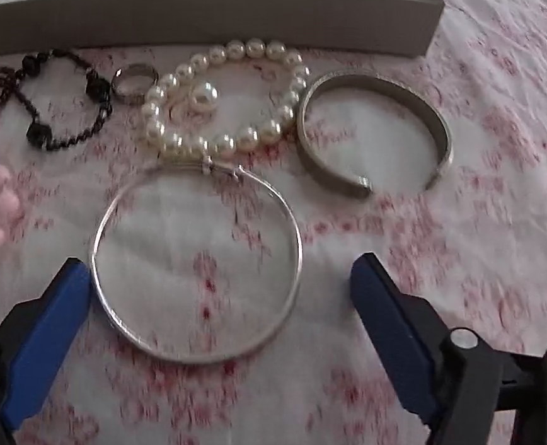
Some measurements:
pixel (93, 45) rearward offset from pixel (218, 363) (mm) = 51
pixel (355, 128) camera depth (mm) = 153
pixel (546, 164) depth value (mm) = 157
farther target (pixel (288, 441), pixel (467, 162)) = pixel (467, 162)
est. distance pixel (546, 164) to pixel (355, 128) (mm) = 104
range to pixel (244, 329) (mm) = 114
